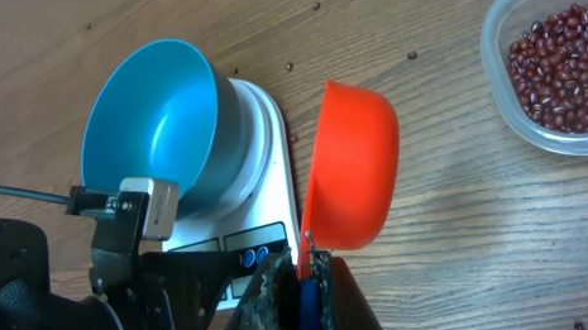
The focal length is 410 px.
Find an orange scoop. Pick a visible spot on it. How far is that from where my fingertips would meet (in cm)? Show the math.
Where the fingertips would meet: pixel (315, 277), depth ≈ 9.5 cm
Orange scoop: pixel (354, 161), depth ≈ 12.5 cm
Ahead = object depth − fingertip depth = 12.5 − 9.5 = 3.0 cm
Right of the fingertips ≈ 1.2 cm
Down from the fingertips ≈ -2.4 cm
Distance = √(ahead² + right² + down²) = √(3.0² + 1.2² + (-2.4)²) = 4.0 cm
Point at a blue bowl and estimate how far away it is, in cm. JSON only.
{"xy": [166, 130], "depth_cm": 42.3}
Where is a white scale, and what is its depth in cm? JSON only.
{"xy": [248, 228], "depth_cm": 36.6}
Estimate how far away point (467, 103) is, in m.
0.326
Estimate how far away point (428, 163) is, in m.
0.328
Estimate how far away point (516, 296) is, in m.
0.273
